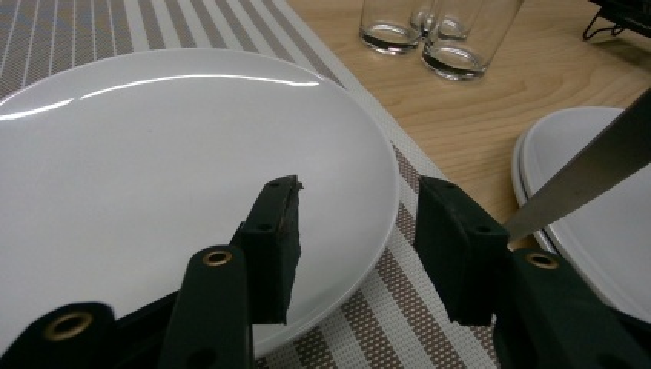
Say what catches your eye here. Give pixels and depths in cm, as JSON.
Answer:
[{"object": "plate", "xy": [154, 168], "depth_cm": 16.6}]

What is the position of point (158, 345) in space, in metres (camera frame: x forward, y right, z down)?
(0.060, -0.030, 0.029)

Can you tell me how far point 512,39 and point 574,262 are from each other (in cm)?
31.4

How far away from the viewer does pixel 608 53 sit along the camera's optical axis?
369 mm

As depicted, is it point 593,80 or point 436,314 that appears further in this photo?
point 593,80

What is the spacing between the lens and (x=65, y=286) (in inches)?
4.75

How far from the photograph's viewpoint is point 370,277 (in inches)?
5.74

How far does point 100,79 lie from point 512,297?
22.8cm

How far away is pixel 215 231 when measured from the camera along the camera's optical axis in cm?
14.6

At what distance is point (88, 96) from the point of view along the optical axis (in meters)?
0.19

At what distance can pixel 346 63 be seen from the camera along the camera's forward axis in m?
0.27

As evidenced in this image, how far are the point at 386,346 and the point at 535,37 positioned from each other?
15.69 inches

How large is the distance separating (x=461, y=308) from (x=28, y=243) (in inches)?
6.19

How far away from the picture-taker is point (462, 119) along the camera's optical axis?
24.1 centimetres

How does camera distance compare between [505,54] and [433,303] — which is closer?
[433,303]

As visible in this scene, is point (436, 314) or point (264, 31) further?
point (264, 31)

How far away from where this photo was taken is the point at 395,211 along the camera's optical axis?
148 millimetres

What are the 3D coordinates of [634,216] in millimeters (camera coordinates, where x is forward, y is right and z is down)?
(190, 178, 18)
